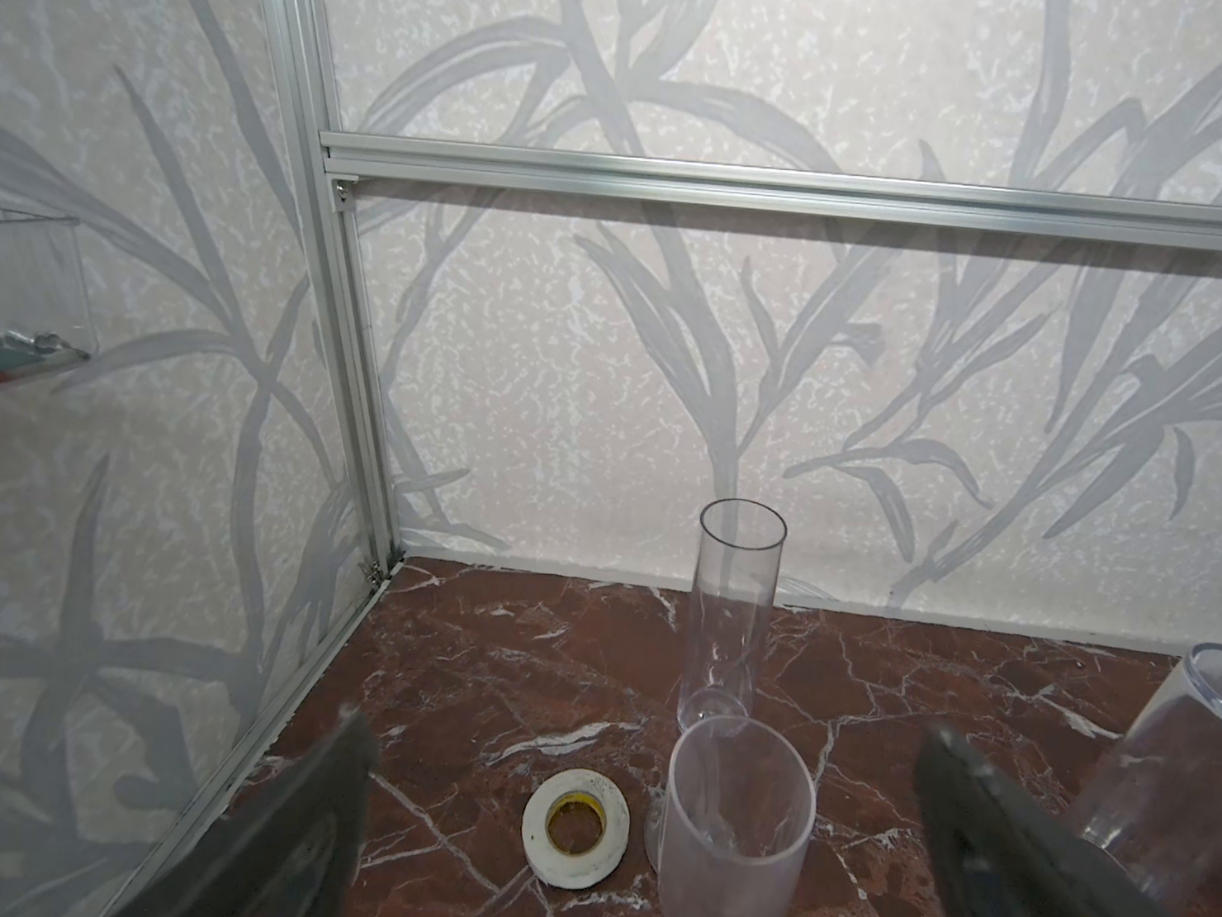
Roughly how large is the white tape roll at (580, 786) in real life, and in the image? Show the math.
Physical span ≈ 7.2 cm
Edges: (523, 829), (628, 829)
Span in pixels = 628 − 523 = 105 px
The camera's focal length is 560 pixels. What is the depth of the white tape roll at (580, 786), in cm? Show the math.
Distance from the camera = focal length × physical span / span in pixels = 560 × 7.2 / 105 = 38.4 cm
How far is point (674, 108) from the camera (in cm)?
46.3
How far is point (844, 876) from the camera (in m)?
0.376
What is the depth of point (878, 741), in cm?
46.5
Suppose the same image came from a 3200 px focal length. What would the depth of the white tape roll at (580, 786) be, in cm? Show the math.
Distance from the camera = focal length × physical span / span in pixels = 3200 × 7.2 / 105 = 219.4 cm
